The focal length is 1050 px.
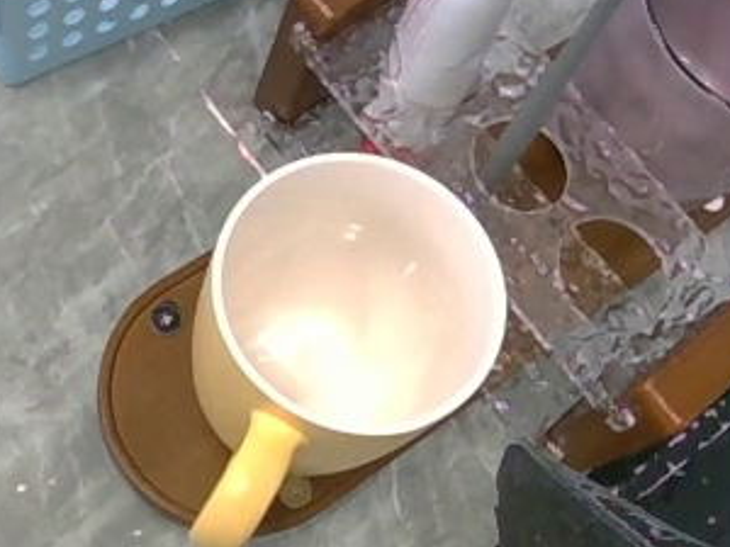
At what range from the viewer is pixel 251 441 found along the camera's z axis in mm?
267

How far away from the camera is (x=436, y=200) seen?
0.303 m

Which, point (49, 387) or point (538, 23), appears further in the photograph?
point (538, 23)

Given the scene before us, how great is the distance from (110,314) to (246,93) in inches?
4.53

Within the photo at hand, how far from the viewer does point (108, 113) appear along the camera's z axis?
42.4cm

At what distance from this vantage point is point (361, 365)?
36.9cm

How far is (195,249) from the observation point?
41.3 cm

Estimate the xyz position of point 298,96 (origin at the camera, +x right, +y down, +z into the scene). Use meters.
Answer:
(-0.026, -0.066, 0.400)

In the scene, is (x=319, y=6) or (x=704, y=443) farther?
(x=704, y=443)

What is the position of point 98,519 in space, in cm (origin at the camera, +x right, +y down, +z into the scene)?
(-9.6, 8.8, 36.4)

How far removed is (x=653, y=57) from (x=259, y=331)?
161mm

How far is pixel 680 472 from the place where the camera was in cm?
43.4

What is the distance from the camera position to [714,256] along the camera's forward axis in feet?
1.225

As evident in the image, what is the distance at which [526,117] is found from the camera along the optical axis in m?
0.350

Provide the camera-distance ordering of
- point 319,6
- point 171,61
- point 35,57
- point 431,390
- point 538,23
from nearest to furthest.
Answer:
1. point 431,390
2. point 319,6
3. point 35,57
4. point 171,61
5. point 538,23

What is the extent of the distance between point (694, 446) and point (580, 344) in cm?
12.3

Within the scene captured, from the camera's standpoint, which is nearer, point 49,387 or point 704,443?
point 49,387

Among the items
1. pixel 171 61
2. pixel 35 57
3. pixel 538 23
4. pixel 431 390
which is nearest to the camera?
pixel 431 390

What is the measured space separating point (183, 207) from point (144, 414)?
3.84 inches

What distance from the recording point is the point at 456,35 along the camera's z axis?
33.0 centimetres

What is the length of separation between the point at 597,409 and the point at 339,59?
0.143 m

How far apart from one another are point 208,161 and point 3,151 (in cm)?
8.2

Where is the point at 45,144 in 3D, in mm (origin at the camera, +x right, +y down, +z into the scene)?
(-128, -52, 411)
